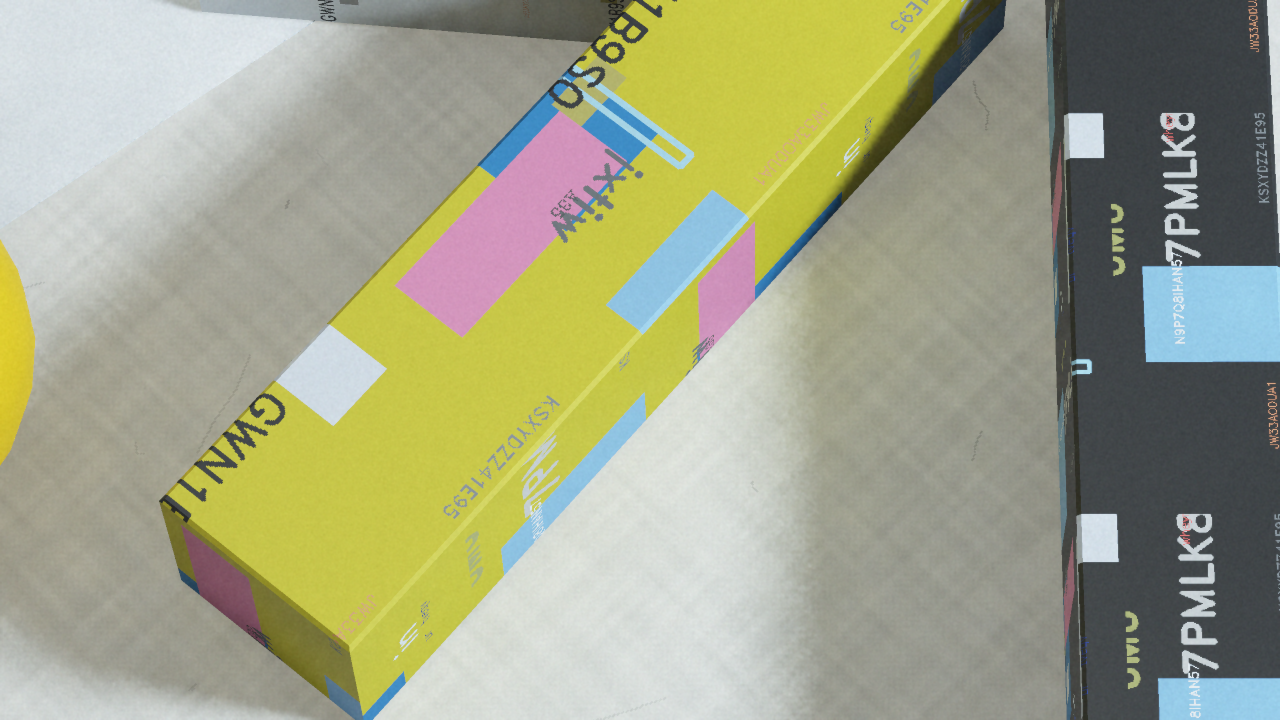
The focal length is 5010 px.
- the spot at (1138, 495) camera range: 87 cm
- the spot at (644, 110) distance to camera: 91 cm
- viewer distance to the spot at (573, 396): 89 cm
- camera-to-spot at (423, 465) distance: 88 cm
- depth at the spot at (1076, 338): 89 cm
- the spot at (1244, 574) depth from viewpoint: 87 cm
